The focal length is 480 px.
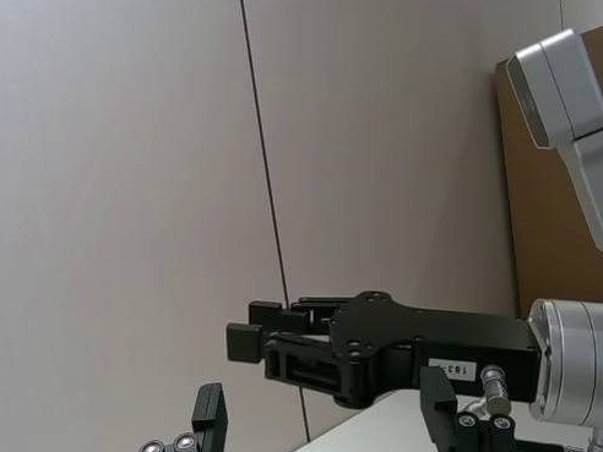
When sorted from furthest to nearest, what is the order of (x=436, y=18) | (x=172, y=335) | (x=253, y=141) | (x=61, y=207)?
(x=436, y=18)
(x=253, y=141)
(x=172, y=335)
(x=61, y=207)

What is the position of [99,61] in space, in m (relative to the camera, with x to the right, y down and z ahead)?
(-0.193, -0.157, 0.461)

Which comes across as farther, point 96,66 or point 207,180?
point 207,180

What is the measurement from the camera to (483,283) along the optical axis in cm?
89.0

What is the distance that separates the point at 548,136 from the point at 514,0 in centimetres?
100.9

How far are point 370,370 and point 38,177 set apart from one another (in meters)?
0.35

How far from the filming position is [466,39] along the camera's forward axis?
0.90 metres

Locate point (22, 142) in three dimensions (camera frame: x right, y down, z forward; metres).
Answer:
(-0.240, -0.072, 0.415)

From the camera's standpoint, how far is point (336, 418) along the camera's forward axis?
0.63 m

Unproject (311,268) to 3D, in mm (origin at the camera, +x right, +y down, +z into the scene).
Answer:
(13, 55, 620)

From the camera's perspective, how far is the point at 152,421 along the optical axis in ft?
1.56

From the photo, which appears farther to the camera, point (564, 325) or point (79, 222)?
point (79, 222)

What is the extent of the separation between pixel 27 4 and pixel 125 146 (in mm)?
144

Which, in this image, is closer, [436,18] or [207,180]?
[207,180]

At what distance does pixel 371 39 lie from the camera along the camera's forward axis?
0.72 meters

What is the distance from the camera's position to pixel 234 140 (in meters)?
0.56

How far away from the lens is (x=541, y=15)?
1.11 meters

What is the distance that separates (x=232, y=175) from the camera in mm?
551

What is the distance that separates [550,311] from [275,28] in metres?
0.50

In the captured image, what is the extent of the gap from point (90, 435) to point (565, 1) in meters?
1.30

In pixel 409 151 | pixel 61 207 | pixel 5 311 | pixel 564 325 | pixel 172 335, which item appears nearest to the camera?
pixel 564 325

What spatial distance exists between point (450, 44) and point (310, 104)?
37.3cm

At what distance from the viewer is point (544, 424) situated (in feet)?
1.89
